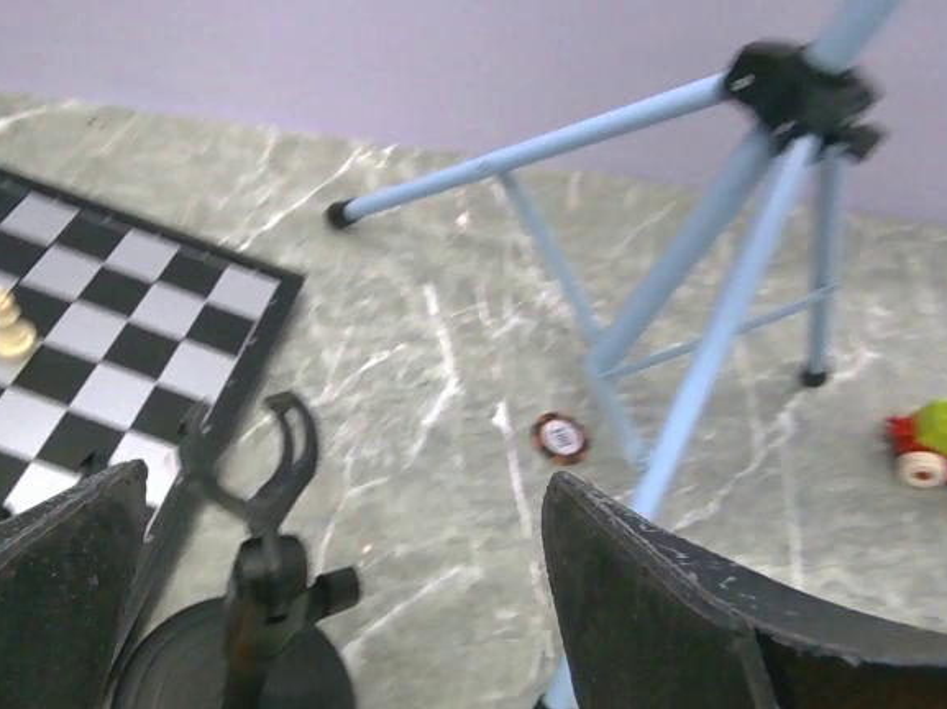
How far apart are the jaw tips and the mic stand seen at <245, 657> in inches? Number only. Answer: 4.6
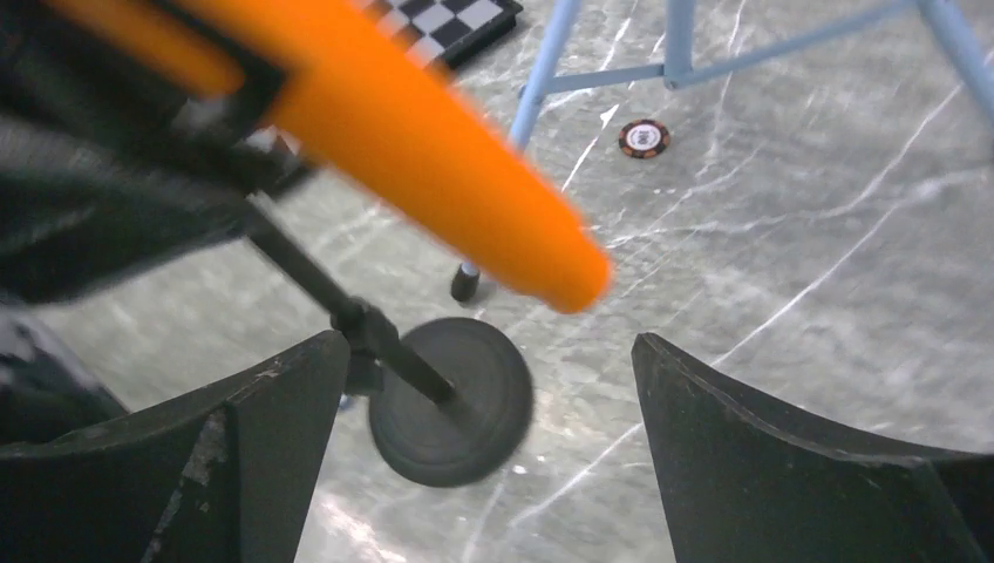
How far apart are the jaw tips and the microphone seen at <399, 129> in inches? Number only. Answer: 2.8
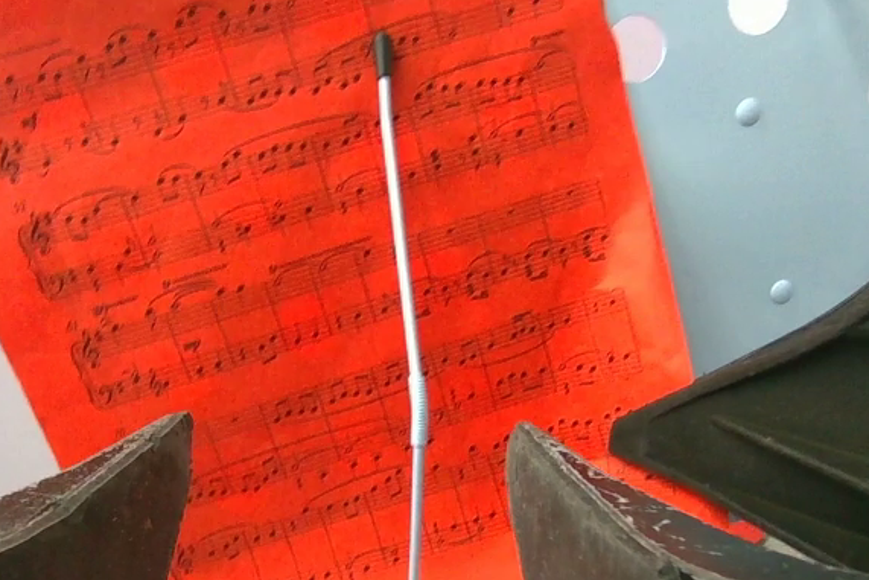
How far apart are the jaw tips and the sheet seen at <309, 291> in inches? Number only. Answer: 2.8
